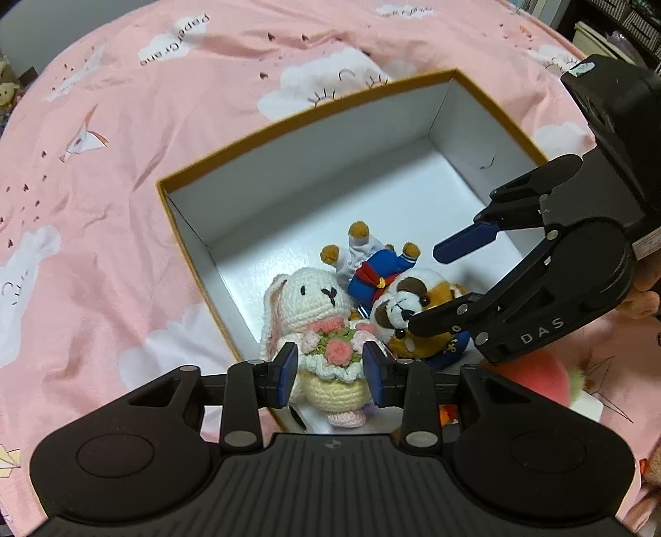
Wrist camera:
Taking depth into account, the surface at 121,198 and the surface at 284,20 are 445 mm apart.
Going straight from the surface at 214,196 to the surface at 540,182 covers 241 mm.
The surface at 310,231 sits 295 mm from the camera.
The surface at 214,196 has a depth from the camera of 228 mm.
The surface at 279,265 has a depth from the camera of 282 mm.
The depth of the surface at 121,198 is 285 mm.
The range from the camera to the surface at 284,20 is 428 mm.
